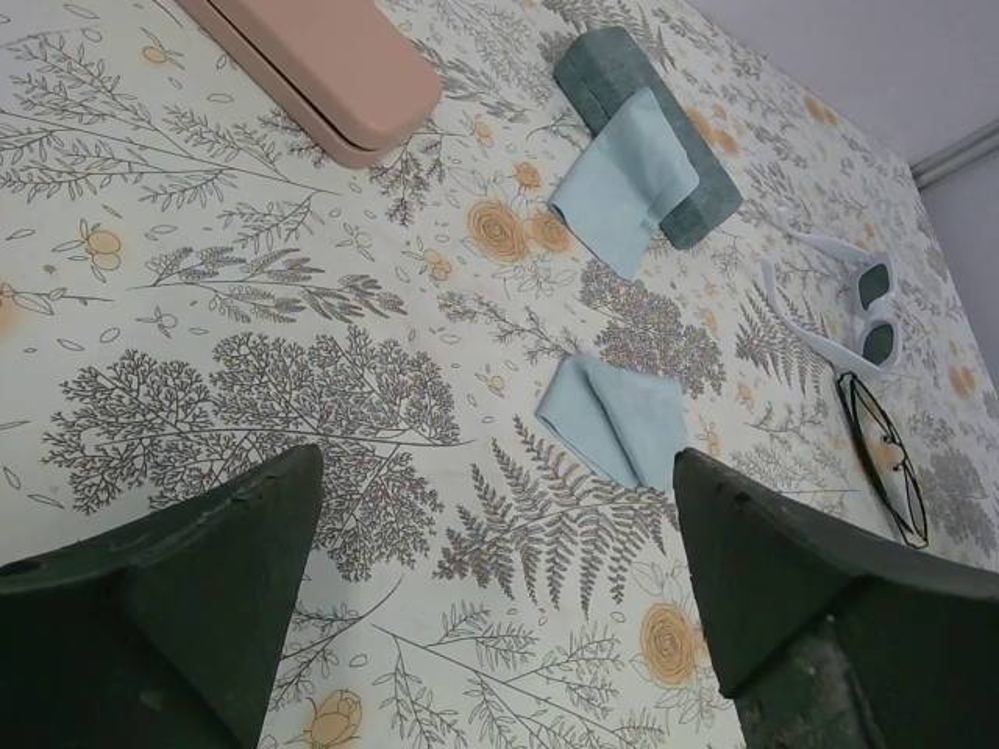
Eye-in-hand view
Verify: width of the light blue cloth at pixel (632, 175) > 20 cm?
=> No
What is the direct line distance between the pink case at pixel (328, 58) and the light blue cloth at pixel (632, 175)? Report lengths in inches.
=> They're about 8.8 in apart.
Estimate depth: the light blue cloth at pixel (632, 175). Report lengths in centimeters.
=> 42.2 cm, roughly.
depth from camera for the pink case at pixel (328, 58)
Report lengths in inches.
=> Somewhere near 10.8 in.
